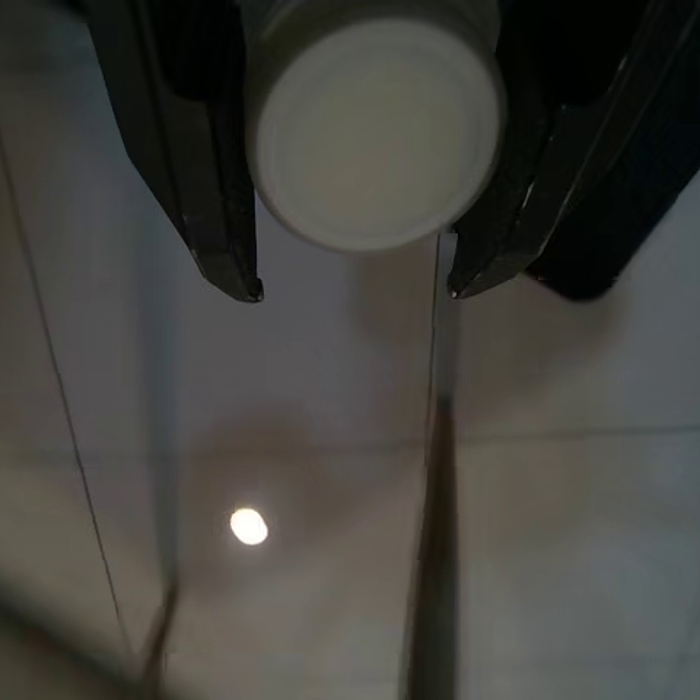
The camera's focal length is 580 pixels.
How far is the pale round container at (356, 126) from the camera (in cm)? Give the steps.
True size ≈ 3.2 cm
Edges: (247, 126), (502, 126)
Size in pixels = 502 - 247 = 255 px
Distance from the camera = focal length × true size / size in pixels = 580 × 3.2 / 255 = 7.3 cm
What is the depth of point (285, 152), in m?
0.078
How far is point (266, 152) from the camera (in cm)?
6.2
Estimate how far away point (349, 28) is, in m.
0.065
